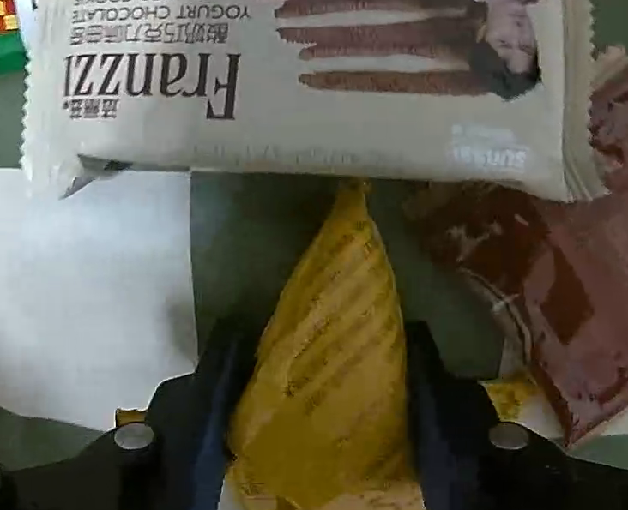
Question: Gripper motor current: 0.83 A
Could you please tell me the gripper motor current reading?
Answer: It is 0.83 A.

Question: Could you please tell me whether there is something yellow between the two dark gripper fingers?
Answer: Yes, there is something yellow between the gripper fingers.

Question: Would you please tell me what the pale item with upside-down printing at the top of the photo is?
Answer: It is a packaged snack in a Franzzi-branded wrapper.

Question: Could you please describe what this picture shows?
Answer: A dark two-fingered gripper is positioned around a yellow, ridged, tapering item, with a pale Franzzi snack pack above it and a reddish-brown shiny packet to the right, on a green and white surface.

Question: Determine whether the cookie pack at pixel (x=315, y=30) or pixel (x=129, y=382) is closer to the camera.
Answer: That's the cookie pack at pixel (x=315, y=30).

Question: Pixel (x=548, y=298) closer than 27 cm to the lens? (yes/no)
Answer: Yes.

